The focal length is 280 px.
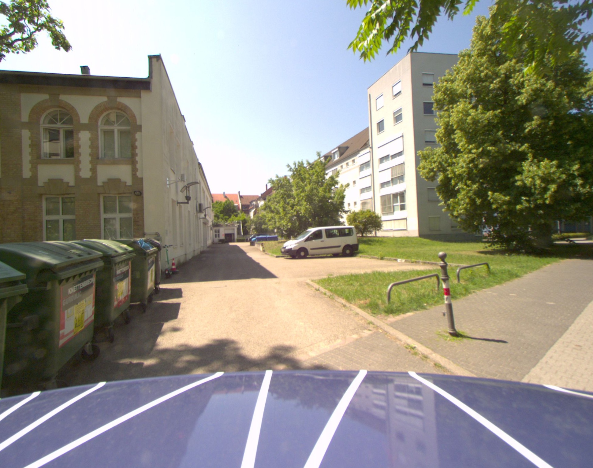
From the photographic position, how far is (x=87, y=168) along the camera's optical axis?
1006cm

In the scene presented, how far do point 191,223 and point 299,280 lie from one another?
1257 centimetres

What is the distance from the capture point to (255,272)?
38.0 ft

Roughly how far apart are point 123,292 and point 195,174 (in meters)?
19.7

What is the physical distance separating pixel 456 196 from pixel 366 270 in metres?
9.45

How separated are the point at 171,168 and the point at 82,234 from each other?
505 centimetres

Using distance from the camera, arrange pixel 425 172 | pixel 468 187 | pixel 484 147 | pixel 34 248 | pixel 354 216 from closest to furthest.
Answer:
pixel 34 248 → pixel 484 147 → pixel 468 187 → pixel 425 172 → pixel 354 216

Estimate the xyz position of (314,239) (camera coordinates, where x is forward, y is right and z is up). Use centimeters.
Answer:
(1884, 108, -37)

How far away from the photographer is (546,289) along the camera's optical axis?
740 cm

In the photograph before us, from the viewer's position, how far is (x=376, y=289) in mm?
7169

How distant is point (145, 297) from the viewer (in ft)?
17.0

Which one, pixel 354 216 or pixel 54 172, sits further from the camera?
pixel 354 216

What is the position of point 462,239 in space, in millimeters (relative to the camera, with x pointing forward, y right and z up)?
(31640, 17444, -626)

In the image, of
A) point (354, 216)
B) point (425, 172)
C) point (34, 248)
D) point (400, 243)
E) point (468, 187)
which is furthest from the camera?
point (354, 216)

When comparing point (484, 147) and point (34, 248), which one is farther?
point (484, 147)

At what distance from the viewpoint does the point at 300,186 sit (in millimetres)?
24458

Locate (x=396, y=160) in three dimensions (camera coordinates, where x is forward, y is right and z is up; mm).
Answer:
(33290, 11279, 8517)

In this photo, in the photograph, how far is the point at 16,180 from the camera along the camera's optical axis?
9338 millimetres

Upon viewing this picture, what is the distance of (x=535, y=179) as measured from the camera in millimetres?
12843

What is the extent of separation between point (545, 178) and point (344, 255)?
31.6 ft

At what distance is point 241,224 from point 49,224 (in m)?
65.0

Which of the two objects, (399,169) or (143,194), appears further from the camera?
(399,169)

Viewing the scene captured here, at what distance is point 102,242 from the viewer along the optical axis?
10393mm
